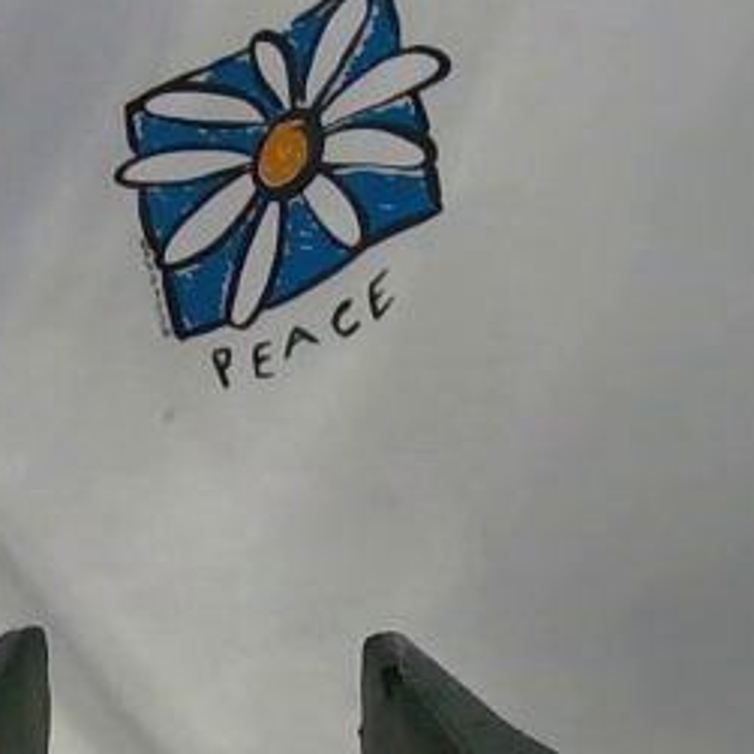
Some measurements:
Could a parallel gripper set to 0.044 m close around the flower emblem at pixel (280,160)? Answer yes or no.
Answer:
No
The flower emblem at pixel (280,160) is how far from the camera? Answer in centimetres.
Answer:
27.8
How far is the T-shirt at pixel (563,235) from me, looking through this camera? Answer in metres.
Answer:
0.235
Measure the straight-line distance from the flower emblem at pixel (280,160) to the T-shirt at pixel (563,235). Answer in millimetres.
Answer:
75
